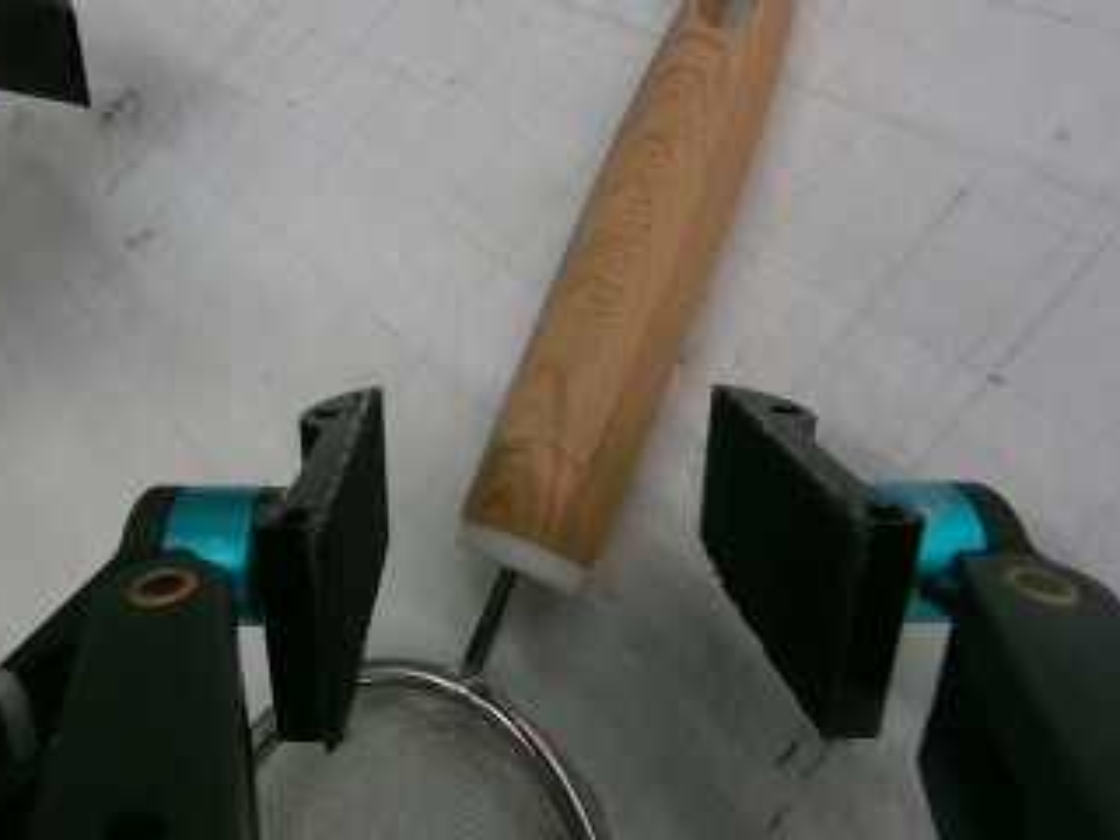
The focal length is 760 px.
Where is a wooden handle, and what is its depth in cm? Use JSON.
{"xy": [579, 407], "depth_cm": 11.0}
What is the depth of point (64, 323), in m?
0.202
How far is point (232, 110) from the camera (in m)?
0.203
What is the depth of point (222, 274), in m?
0.181
